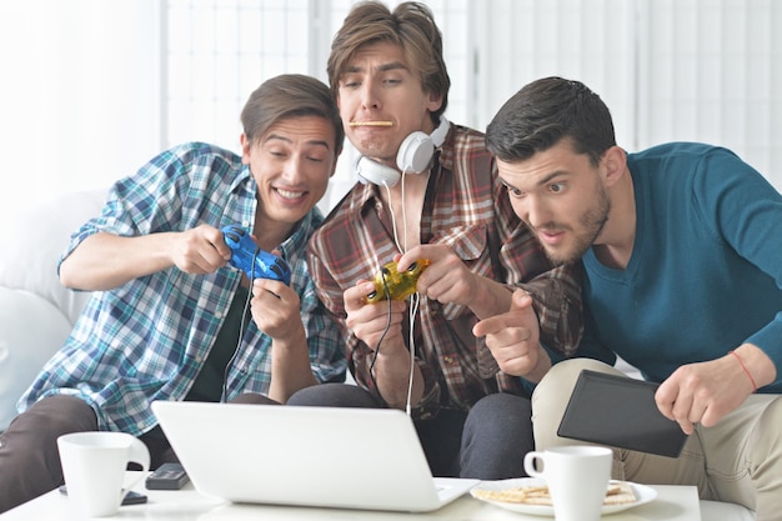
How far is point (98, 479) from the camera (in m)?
2.107
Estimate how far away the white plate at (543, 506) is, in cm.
210.9
